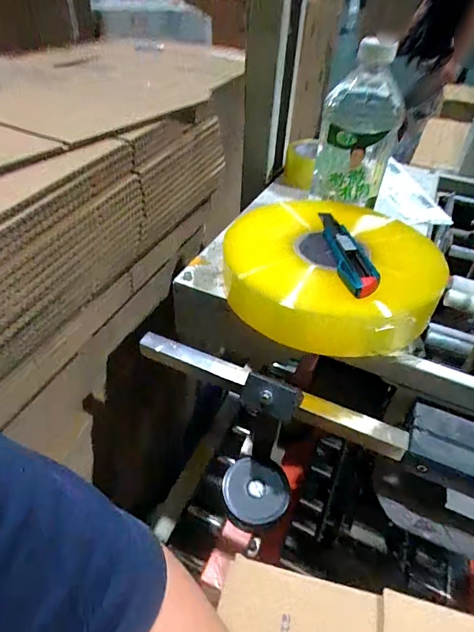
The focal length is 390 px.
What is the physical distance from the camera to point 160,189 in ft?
1.609

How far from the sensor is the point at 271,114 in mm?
652

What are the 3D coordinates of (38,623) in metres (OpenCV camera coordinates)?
(-0.096, 0.148, 0.189)

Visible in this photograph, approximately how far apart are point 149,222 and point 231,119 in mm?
262

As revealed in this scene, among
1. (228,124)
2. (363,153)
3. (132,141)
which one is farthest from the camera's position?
(228,124)

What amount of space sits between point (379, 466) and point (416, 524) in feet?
0.233

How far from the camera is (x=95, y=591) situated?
20.7cm

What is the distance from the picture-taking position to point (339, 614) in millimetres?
337

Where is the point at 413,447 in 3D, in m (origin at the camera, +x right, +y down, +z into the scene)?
(0.166, 0.124, 0.368)

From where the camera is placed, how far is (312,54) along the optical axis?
0.727 metres

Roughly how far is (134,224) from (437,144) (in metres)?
1.534

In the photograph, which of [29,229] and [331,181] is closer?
[29,229]

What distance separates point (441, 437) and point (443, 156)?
1554mm

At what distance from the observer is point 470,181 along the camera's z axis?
0.727m

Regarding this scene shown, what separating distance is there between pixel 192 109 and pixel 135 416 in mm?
542

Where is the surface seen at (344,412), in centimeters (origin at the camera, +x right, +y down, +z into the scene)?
(11.2, 10.1, 40.7)

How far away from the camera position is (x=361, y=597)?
0.344 metres

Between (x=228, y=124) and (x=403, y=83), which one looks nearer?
(x=228, y=124)

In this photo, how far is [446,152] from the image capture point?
5.125 ft

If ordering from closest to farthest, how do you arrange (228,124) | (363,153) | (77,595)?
(77,595) < (363,153) < (228,124)

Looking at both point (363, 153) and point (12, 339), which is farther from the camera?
point (363, 153)

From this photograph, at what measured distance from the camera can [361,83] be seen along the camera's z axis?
0.455 metres

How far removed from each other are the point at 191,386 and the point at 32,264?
18.88 inches
